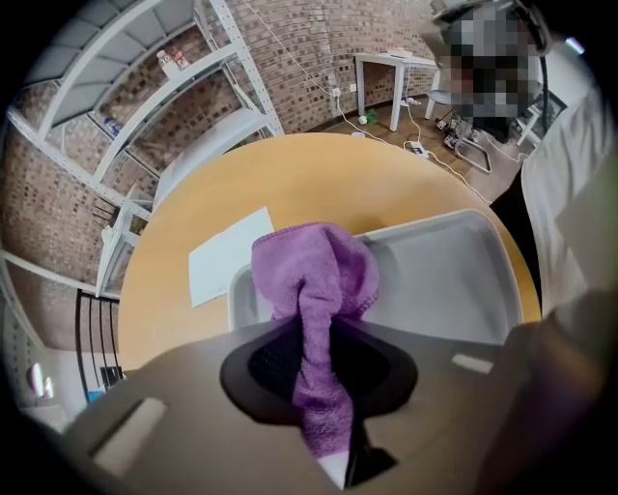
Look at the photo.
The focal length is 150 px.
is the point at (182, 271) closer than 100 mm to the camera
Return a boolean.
false
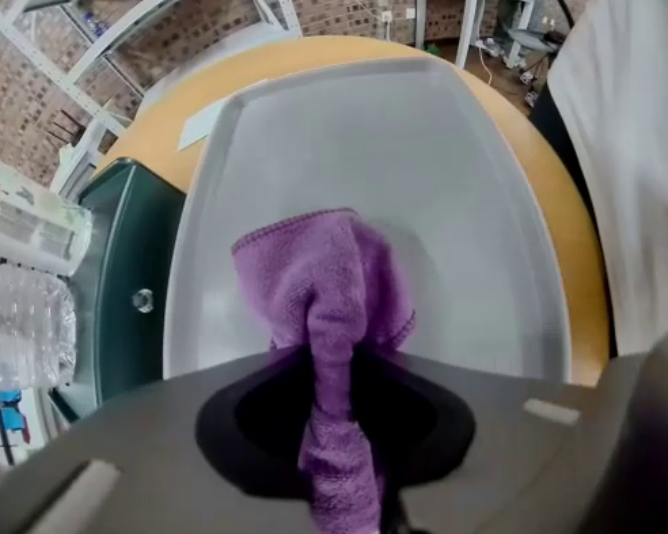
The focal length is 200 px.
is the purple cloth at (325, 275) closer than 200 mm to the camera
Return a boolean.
true
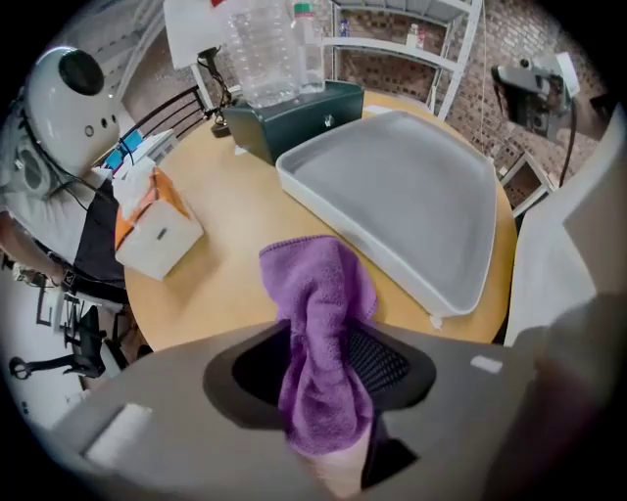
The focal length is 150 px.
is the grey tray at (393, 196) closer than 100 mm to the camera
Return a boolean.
false
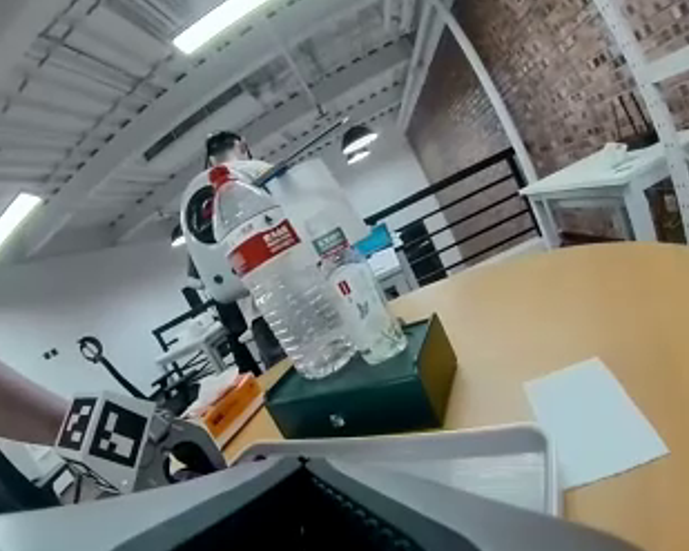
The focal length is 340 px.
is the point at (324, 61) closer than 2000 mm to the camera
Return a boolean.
false
